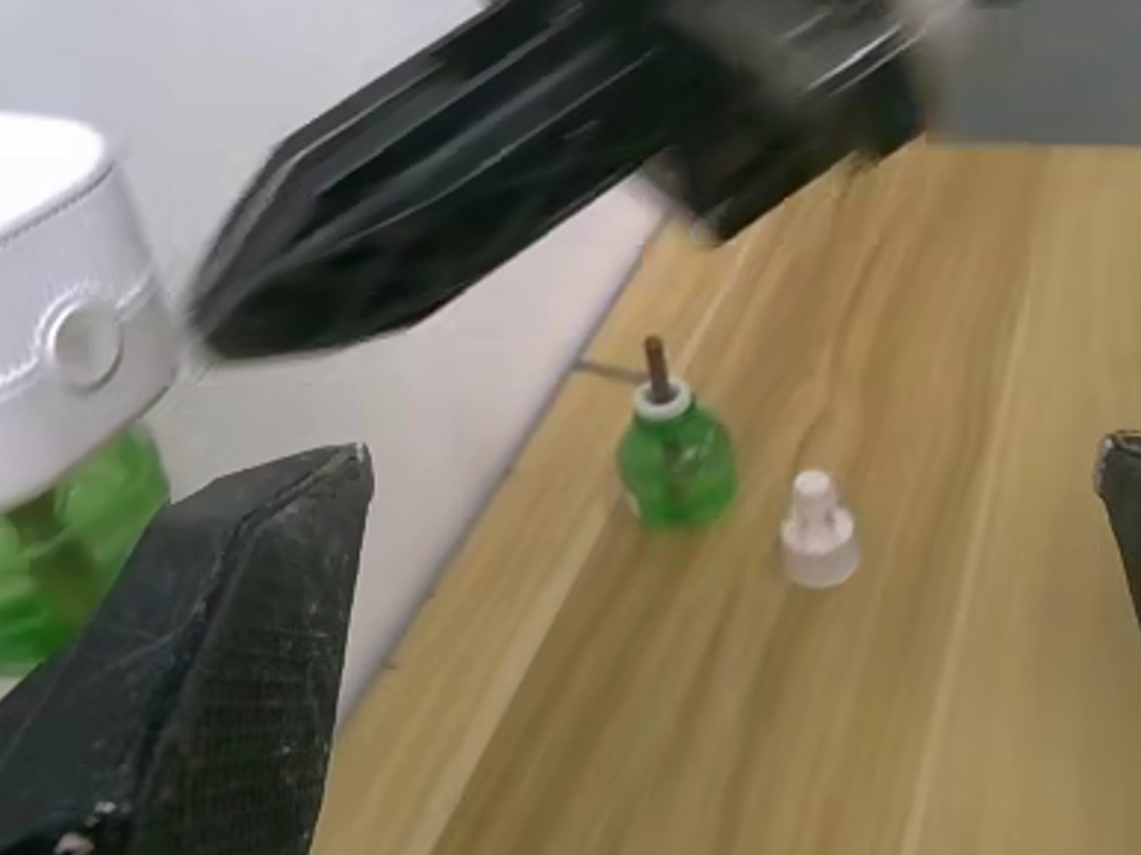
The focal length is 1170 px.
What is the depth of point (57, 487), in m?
0.181
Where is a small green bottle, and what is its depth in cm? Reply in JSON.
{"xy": [679, 452], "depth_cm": 44.7}
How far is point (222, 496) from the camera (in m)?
0.085
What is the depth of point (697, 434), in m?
0.448
